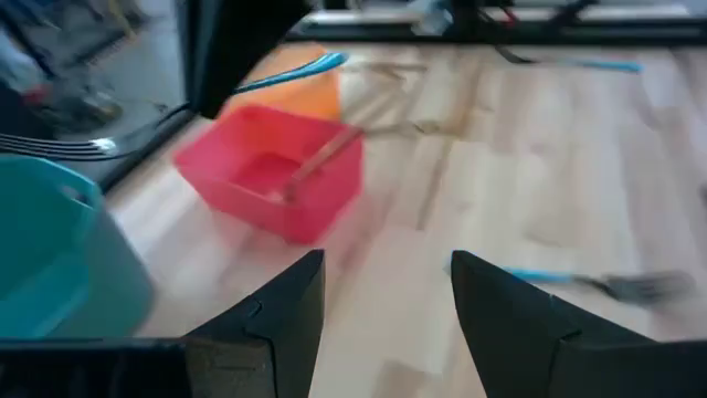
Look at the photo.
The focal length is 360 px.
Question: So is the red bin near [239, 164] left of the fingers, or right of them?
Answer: My answer: left.

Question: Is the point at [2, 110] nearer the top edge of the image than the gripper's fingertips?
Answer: Yes.

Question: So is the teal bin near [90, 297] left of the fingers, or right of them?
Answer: My answer: left.

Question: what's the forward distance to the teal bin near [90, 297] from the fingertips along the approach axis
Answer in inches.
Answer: Something like 5.0 in.

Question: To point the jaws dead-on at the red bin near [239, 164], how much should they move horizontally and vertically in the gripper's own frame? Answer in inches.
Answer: Move the gripper 6.4 in left and 2.2 in down.

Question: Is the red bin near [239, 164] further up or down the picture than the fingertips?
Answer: The red bin near [239, 164] is further up in the picture.

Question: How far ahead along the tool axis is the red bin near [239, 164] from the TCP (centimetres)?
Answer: 35.0 cm forward.

